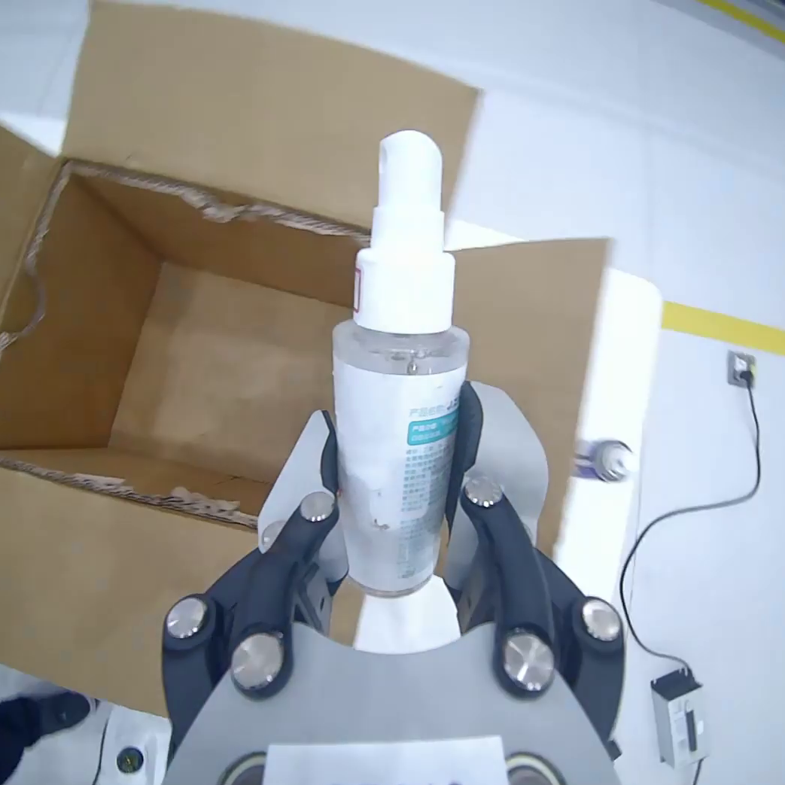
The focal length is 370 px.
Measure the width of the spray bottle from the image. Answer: 3.5 centimetres
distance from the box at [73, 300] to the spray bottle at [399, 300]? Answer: 37.3 centimetres
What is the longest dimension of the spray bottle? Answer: 13.1 centimetres
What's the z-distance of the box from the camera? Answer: 30.8 centimetres
